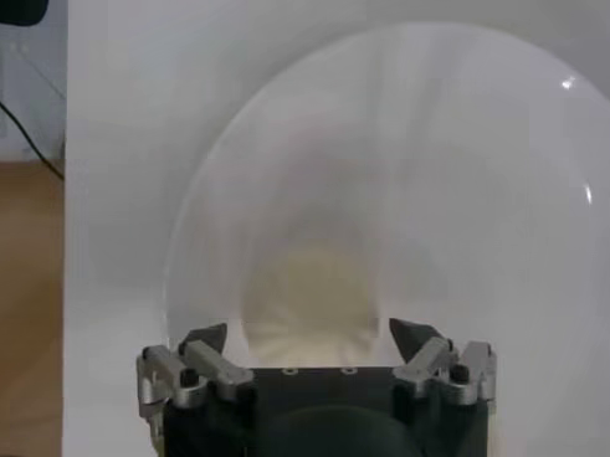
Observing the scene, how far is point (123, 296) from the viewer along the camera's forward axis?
23.2 cm

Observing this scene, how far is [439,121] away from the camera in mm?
246

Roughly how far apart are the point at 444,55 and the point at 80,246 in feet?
0.759

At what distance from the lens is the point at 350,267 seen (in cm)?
24.9

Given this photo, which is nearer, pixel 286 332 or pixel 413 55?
pixel 413 55

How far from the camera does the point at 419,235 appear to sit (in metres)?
0.256

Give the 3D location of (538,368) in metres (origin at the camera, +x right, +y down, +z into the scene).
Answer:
(0.156, 0.094, 0.277)

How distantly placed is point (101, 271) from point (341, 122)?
160 millimetres

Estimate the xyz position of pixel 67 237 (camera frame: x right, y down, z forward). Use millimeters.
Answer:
(-133, 5, 226)

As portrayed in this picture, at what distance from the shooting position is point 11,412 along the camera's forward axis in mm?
970

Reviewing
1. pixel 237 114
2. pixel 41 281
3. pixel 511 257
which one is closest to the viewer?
pixel 237 114

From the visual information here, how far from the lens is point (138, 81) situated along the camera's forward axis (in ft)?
0.744

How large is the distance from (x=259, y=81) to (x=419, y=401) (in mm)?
186

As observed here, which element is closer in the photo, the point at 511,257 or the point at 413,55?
the point at 413,55

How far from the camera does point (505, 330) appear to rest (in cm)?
27.2

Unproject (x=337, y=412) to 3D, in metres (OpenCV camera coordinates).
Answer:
(0.010, 0.059, 0.131)

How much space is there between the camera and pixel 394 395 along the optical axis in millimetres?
147

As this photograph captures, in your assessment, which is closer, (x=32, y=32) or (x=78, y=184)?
(x=78, y=184)

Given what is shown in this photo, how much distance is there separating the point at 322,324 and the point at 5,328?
40.35 inches

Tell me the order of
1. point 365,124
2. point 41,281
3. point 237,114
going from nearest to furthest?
1. point 237,114
2. point 365,124
3. point 41,281

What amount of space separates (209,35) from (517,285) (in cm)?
24.4

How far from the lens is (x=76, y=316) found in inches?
9.00

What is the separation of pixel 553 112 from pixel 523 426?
0.672 feet
